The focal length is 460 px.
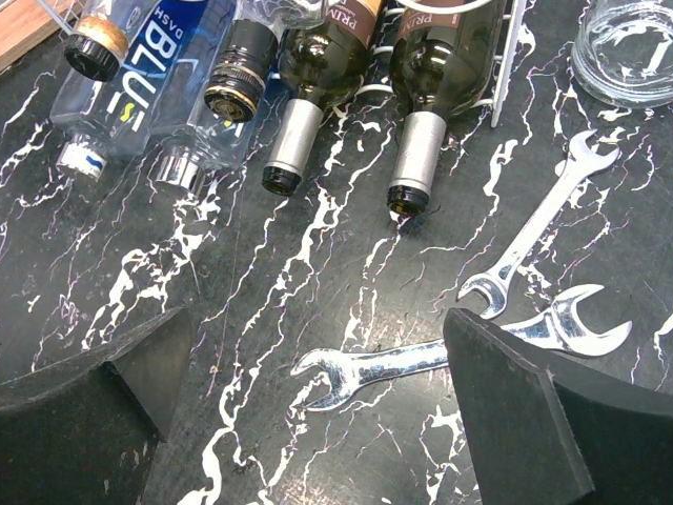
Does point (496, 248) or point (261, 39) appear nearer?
point (261, 39)

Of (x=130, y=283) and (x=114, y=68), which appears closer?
(x=114, y=68)

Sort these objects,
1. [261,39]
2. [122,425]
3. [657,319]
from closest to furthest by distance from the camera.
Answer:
[122,425], [261,39], [657,319]

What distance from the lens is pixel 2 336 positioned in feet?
1.251

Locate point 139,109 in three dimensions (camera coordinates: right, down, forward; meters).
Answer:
(-0.165, -0.119, 0.377)

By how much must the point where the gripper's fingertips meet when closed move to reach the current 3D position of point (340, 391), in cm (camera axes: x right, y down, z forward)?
(0.9, 7.7, 17.1)

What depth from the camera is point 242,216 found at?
1.248 feet

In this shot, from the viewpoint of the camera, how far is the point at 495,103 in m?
0.345

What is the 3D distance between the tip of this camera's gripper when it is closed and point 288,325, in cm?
19.9

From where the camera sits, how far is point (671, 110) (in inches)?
13.71

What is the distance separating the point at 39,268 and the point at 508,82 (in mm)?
436

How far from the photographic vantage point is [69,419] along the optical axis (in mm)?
76

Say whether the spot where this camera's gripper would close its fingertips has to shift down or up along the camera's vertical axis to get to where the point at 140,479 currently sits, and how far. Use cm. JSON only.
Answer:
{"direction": "down", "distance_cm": 3.3}

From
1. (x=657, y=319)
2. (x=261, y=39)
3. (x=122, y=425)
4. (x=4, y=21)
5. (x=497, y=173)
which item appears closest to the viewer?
(x=122, y=425)

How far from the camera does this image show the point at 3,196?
43.2 centimetres

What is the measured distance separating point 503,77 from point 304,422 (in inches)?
11.42

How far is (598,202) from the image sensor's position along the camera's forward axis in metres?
0.334

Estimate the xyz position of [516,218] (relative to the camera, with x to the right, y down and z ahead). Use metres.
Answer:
(0.133, -0.025, 0.341)

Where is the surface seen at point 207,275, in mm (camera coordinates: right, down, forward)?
(-105, 18, 367)

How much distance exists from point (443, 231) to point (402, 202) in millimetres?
55

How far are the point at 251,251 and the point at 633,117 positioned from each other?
0.313 m

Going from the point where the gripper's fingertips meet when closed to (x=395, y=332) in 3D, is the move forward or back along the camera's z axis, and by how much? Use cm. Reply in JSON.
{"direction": "forward", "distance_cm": 17.9}

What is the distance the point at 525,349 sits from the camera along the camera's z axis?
0.104 m

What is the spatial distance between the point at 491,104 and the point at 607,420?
33.4 cm

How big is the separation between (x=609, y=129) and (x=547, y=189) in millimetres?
69

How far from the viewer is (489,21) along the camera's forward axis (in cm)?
32.5

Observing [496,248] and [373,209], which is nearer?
[496,248]
